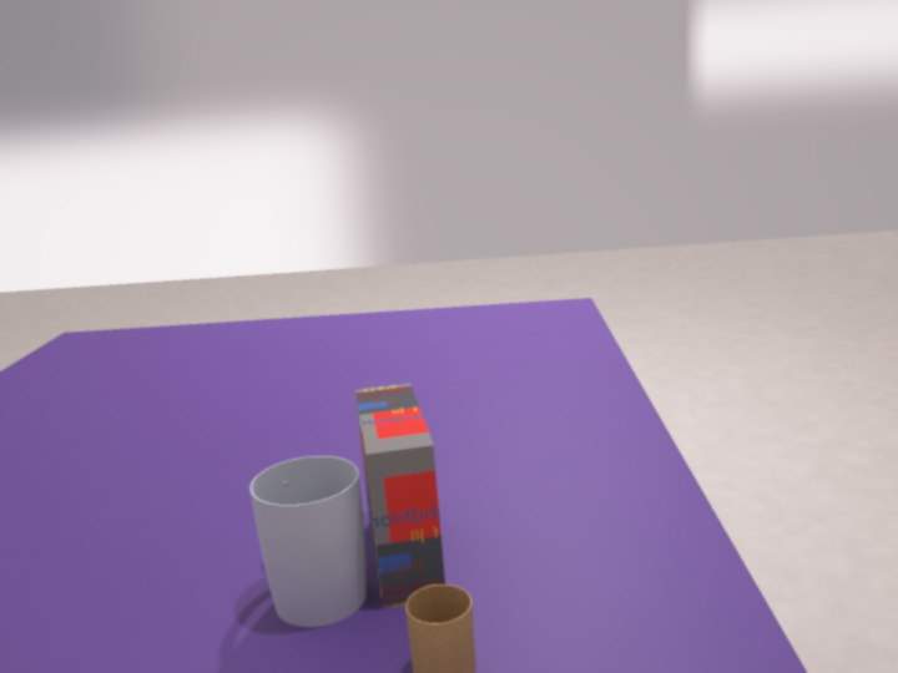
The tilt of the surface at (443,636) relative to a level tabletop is 89°.
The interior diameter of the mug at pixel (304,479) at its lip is 9cm.
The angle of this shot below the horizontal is 17°.
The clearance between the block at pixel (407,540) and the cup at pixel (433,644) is 7cm.
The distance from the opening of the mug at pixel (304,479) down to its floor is 12cm.
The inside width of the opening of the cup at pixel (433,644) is 5cm.
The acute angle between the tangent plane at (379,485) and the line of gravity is 0°.
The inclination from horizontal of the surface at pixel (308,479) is 89°.
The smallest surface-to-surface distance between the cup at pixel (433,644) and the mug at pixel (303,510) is 8cm.
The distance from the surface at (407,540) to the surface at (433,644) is 12cm.
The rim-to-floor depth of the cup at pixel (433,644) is 6cm.
